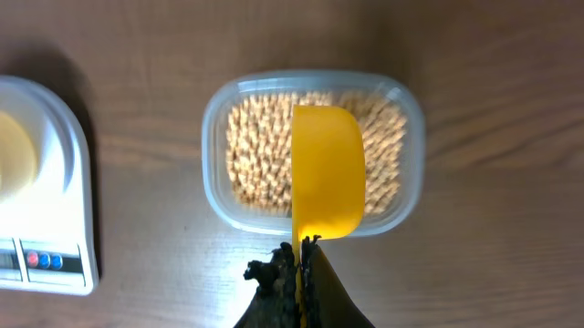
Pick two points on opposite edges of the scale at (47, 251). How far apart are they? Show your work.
True span: about 21.6 cm
Edge pixels: (49, 90), (49, 292)
Apparent span = 292 - 90 = 202 px
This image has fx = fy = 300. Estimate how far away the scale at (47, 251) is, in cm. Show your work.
Depth = focal length * true span / apparent span = 300 * 21.6 / 202 = 32.1 cm
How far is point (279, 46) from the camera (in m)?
0.279
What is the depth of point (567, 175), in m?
0.268
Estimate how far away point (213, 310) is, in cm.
32.0
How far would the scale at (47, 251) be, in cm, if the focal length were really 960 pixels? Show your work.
Depth = focal length * true span / apparent span = 960 * 21.6 / 202 = 102.7 cm
